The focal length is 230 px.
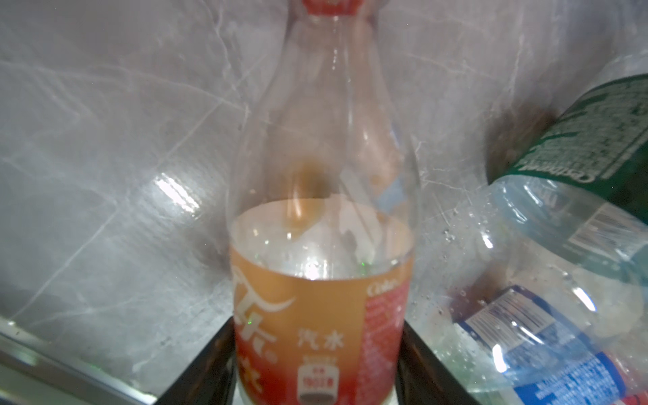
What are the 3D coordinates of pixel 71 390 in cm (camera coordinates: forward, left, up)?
(11.2, 12.1, -8.9)

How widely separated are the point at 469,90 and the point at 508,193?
0.173 ft

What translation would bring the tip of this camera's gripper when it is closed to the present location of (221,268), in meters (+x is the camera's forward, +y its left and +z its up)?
(0.017, 0.045, 0.019)

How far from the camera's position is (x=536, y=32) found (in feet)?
0.37

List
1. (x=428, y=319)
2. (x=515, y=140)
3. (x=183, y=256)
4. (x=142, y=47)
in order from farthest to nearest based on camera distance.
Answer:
(x=428, y=319), (x=515, y=140), (x=183, y=256), (x=142, y=47)

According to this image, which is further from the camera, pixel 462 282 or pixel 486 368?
pixel 462 282

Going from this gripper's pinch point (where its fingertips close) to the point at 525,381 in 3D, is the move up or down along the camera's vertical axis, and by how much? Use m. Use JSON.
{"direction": "down", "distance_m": 0.030}

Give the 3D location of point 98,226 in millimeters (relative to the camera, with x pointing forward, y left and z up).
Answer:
(95, 92, -11)

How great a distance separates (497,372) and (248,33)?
18.4 cm

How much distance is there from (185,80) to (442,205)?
0.14 metres

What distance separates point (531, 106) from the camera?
4.83 inches

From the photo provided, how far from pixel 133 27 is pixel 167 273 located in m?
0.09

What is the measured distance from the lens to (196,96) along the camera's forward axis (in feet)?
0.30

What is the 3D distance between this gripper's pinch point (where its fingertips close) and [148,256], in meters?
0.08

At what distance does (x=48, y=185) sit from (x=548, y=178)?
20.2 cm

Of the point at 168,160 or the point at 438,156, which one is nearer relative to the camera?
the point at 168,160

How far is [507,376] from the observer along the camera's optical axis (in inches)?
4.33

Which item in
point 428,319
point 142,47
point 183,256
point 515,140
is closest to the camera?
point 142,47

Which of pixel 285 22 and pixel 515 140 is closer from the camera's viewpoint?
pixel 285 22

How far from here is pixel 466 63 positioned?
109 mm

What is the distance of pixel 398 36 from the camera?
100 mm

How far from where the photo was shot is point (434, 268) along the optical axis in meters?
0.14

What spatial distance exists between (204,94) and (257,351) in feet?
0.29

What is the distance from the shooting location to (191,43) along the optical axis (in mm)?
86

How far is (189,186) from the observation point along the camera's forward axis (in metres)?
0.10

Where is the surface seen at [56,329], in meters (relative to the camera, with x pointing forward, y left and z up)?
(0.103, 0.118, -0.056)

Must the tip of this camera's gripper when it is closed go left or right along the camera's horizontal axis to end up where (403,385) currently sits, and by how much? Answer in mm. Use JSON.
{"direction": "right", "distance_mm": 32}
